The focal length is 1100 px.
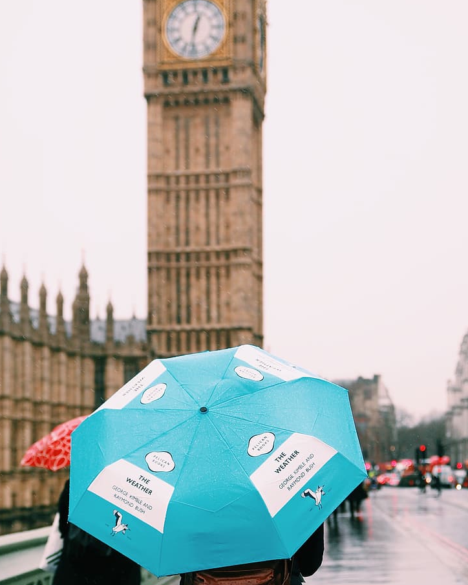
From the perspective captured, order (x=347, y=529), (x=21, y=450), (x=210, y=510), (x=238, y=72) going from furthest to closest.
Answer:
(x=238, y=72) > (x=21, y=450) > (x=347, y=529) > (x=210, y=510)

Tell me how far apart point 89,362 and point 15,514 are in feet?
49.2

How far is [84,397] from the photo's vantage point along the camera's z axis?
65334 mm

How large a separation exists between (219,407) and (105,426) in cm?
41

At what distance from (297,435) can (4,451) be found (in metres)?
50.6

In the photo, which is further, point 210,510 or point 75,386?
point 75,386

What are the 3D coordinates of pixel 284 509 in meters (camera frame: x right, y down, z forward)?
(0.16, 0.68, 3.46)

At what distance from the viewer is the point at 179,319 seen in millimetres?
70553

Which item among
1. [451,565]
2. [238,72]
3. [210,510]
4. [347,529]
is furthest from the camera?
[238,72]

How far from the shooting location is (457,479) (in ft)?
244

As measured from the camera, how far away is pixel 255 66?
2829 inches

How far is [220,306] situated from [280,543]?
220 ft

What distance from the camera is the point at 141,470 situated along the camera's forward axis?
11.6 ft

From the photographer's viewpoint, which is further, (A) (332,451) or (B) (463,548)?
(B) (463,548)

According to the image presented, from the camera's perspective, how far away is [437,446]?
65.1 m

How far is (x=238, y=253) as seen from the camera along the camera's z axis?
70.5 m

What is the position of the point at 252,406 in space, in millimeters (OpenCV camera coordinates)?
(60, 373, 3595)

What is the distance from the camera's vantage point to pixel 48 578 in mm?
7908

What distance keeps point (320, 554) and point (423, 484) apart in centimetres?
6071

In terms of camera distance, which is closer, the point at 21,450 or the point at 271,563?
the point at 271,563

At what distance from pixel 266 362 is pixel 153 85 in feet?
227

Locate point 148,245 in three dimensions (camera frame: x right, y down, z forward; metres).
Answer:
(-5.53, -3.07, 71.27)

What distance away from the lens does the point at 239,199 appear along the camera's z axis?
70417 millimetres
